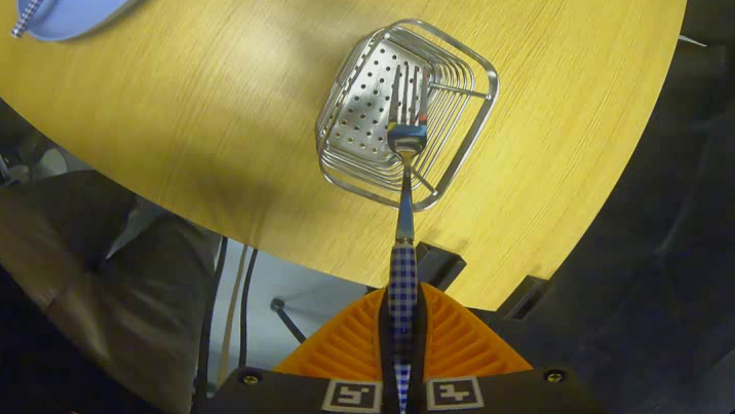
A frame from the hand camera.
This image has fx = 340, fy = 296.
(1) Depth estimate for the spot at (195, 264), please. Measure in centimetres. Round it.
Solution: That's 55 centimetres.
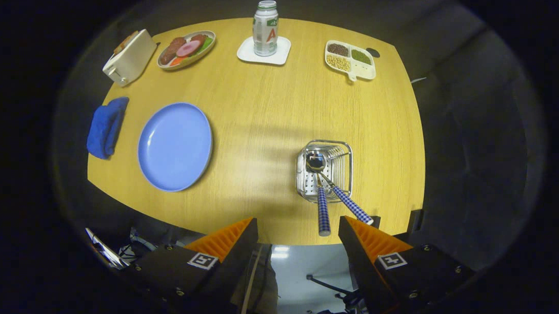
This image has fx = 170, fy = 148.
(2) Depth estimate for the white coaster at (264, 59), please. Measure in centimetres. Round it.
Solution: That's 36 centimetres.
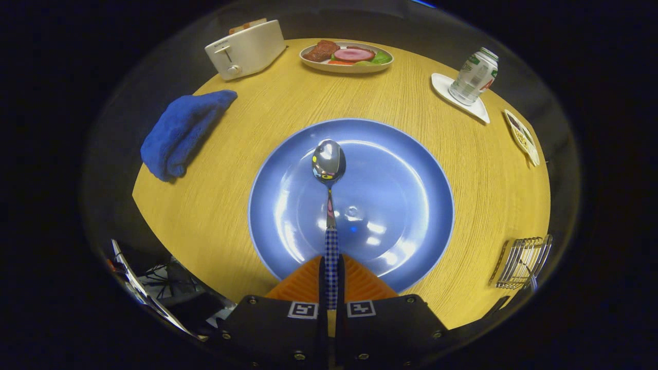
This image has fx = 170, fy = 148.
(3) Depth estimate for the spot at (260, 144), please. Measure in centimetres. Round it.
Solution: That's 20 centimetres.
